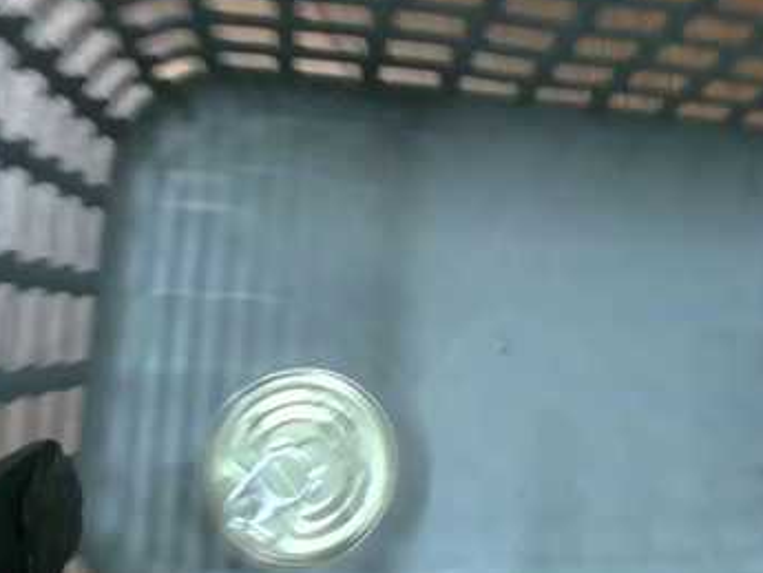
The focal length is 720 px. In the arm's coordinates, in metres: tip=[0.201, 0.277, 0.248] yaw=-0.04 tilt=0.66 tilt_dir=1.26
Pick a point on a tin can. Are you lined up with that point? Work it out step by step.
Tin can: pixel (299, 454)
Where the gripper would land if it went straight down: (324, 391)
Offset right in the image ≈ -0.009 m
Offset up in the image ≈ -0.027 m
Image right, in the arm's axes = (cos(yaw), sin(yaw)) = (cos(-0.04), sin(-0.04)) = (0.999, -0.040)
Image up, in the arm's axes = (-sin(yaw), cos(yaw)) = (0.040, 0.999)
Move = offset right · image right + offset up · image up = -0.009 · (0.999, -0.040) + (-0.027) · (0.040, 0.999) = (-0.010, -0.027) m
Target = tip + move = (0.201, 0.277) + (-0.010, -0.027) = (0.191, 0.250) m
Length of the move = √((-0.010)² + (-0.027)²) = 0.029 m
Lined up (within 0.02 m)? 0.029 ≥ 0.02, so no
